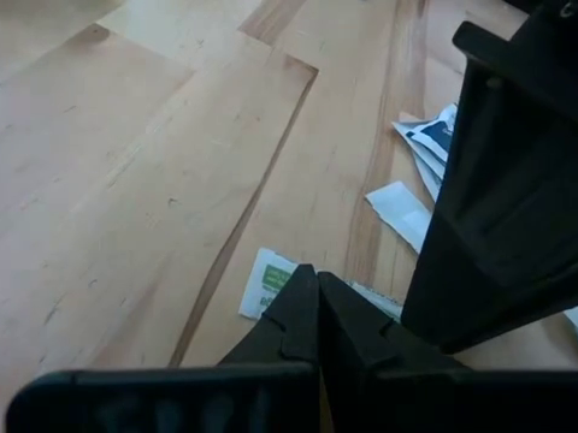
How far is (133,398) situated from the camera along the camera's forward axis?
0.035m

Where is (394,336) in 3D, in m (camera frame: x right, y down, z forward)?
(0.019, 0.021, 0.069)

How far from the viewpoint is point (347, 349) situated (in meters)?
0.072

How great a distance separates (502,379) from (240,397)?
0.079 feet

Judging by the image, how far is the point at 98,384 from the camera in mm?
35

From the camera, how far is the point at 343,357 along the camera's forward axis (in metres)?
0.076

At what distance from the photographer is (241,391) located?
0.116ft

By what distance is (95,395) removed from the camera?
0.035m

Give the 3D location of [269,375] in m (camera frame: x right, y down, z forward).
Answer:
(-0.002, 0.015, 0.036)

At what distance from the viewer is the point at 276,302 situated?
0.272 ft

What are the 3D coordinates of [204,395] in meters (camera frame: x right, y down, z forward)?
(-0.008, 0.016, 0.035)

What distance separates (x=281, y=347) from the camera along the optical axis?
65 mm

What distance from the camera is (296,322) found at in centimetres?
7.4
